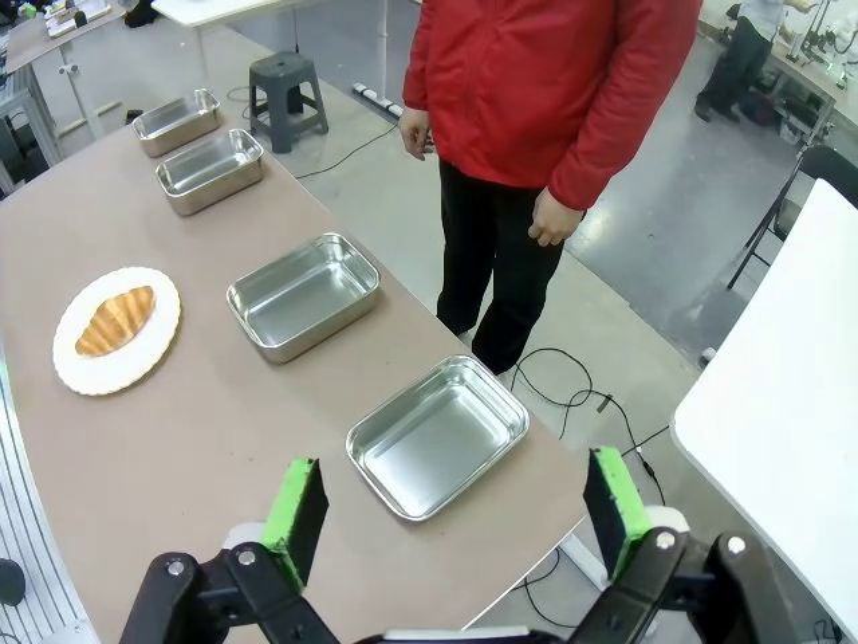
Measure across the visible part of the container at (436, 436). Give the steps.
Physical size ≈ 13.0 cm
Edge pixels: (401, 392), (474, 479)
Size in the image = sqrt((474 - 401)^2 + (479 - 392)^2) = 114 px
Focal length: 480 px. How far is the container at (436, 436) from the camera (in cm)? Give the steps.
Distance = focal length * physical size / size in the image = 480 * 13.0 / 114 = 54.7 cm
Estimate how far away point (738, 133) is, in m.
2.939
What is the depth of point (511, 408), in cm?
55.0
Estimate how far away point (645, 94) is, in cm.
60.8
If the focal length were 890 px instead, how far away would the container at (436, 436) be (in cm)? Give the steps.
Distance = focal length * physical size / size in the image = 890 * 13.0 / 114 = 101.5 cm
